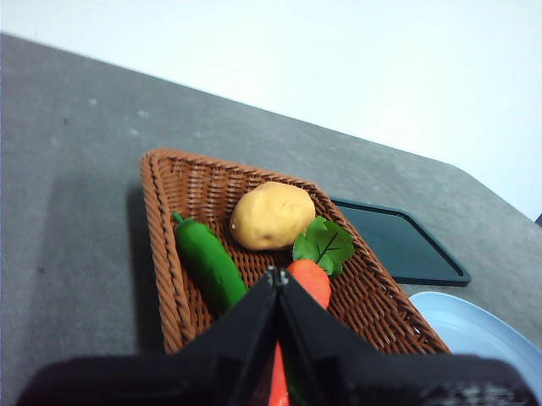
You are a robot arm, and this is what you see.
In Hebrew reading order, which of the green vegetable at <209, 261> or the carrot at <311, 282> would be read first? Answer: The carrot
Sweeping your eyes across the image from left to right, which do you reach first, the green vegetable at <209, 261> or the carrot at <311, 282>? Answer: The green vegetable
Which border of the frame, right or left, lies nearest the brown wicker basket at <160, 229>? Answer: Left
